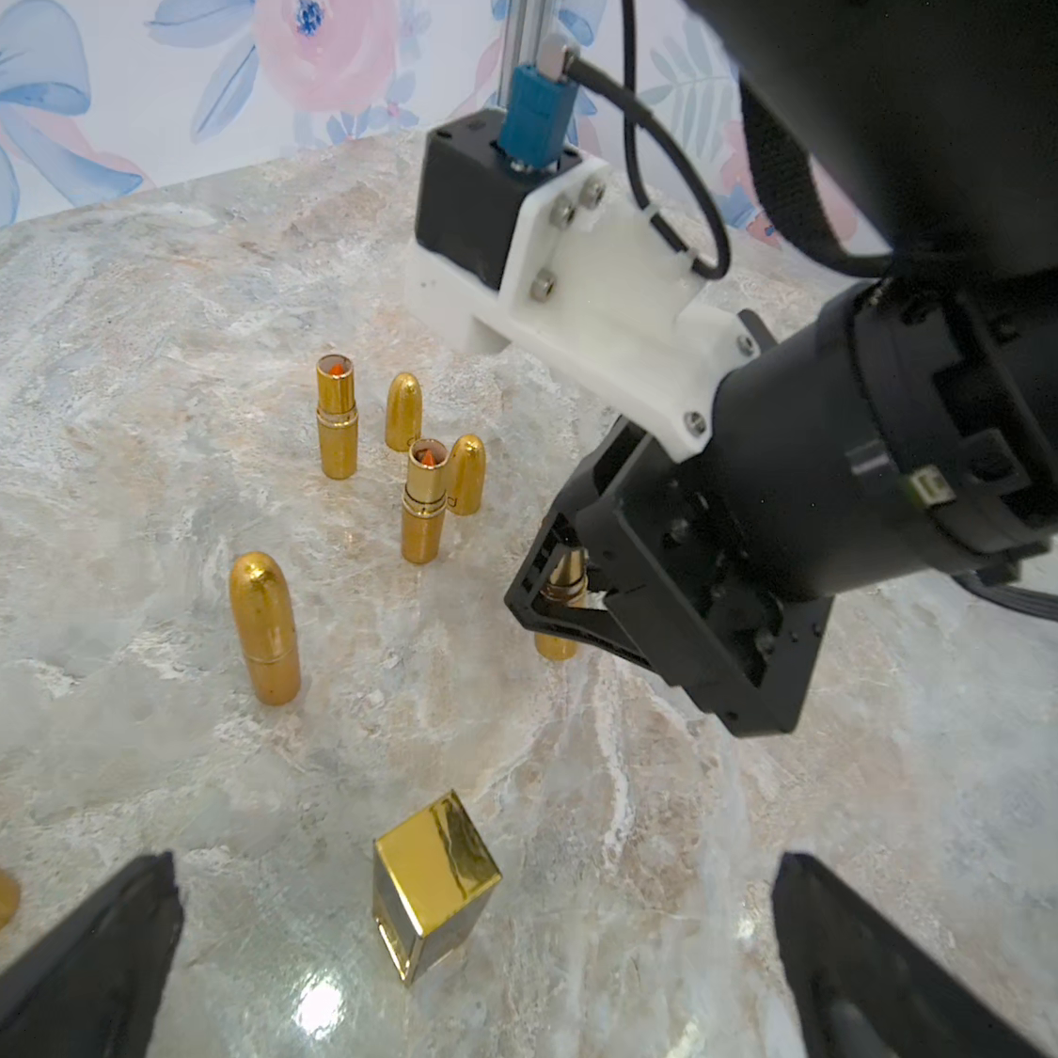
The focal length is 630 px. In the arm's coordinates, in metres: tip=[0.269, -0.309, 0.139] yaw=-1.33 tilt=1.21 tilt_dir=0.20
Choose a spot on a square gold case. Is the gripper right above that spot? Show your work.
Square gold case: pixel (436, 885)
Spot straight below the gripper: (430, 1010)
Gap right in the picture ≈ -0.003 m
Gap up in the picture ≈ 0.013 m
Picture right, in the arm's axes = (cos(yaw), sin(yaw)) = (cos(-1.33), sin(-1.33)) = (0.238, -0.971)
Picture up, in the arm's axes = (-sin(yaw), cos(yaw)) = (0.971, 0.238)
Move = gap right × picture right + gap up × picture up = -0.003 × (0.238, -0.971) + 0.013 × (0.971, 0.238) = (0.012, 0.006) m
New position = tip + move = (0.269, -0.309) + (0.012, 0.006) = (0.281, -0.303) m
Distance to move = √(0.012² + 0.006²) = 0.013 m
Lined up (within 0.02 m)? 0.013 < 0.02, so yes
